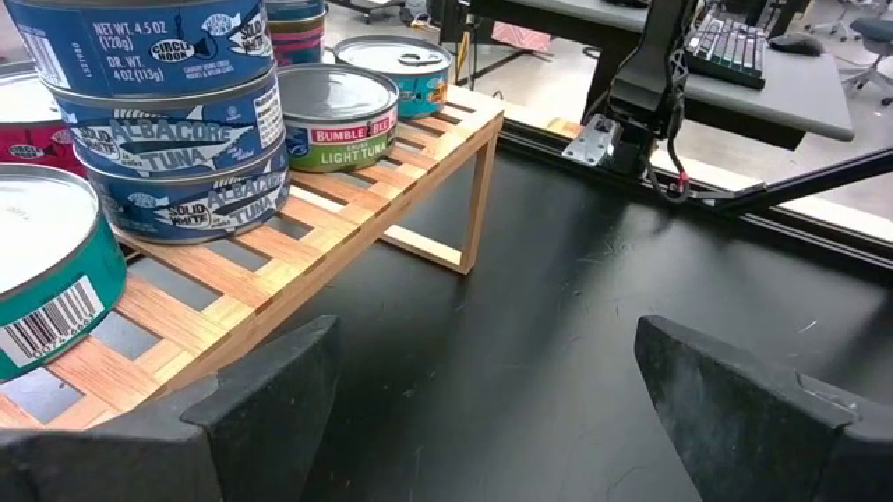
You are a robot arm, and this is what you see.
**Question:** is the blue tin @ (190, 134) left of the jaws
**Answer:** Yes.

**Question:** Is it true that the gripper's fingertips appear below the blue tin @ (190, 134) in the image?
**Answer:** Yes.

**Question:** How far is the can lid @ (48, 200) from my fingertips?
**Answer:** 16.7 cm.

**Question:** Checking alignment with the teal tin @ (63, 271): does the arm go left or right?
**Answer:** Left.

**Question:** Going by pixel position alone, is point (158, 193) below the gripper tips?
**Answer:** No.

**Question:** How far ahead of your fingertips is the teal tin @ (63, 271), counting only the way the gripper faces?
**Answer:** 3.3 cm.

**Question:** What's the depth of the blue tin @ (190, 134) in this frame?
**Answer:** 16.7 cm.

